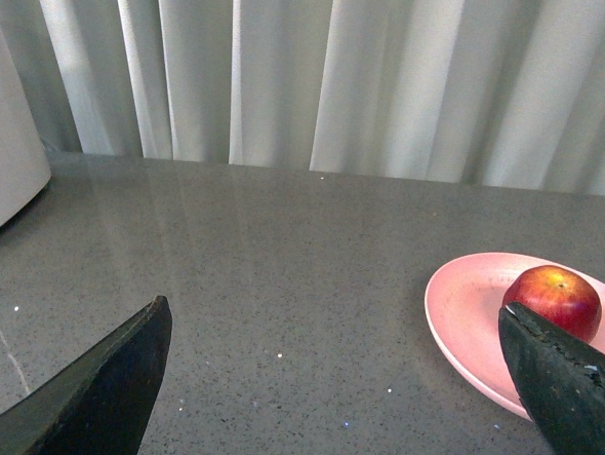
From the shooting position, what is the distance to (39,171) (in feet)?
2.058

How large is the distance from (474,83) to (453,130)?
0.079 meters

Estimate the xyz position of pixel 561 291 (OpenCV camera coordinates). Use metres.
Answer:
(0.231, 0.057, 0.366)

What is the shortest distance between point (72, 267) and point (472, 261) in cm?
48.5

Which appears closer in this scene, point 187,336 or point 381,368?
point 381,368

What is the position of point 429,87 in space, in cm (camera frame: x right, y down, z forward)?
(19.6, -21.6, 63.5)

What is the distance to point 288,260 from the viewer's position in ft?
1.694

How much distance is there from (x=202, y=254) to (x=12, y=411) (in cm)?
46.9

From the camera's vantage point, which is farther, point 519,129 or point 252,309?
point 519,129

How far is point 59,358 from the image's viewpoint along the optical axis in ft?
1.243

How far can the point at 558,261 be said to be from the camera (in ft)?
1.718

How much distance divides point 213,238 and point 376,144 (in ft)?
1.135

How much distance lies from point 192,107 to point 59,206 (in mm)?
269

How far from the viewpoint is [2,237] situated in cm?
55.0

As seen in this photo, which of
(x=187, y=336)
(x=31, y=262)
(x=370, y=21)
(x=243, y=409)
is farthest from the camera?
(x=370, y=21)

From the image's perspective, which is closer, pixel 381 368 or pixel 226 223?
pixel 381 368

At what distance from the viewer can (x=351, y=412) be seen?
1.111 ft

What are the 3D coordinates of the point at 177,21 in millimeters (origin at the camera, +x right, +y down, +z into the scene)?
(-189, -313, 614)

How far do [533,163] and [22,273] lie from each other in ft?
2.535

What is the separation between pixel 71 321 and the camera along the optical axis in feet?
1.374

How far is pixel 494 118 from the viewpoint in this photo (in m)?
0.682

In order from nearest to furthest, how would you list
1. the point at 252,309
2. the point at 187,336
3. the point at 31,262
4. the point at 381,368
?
the point at 381,368 → the point at 187,336 → the point at 252,309 → the point at 31,262

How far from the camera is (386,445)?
1.037 ft
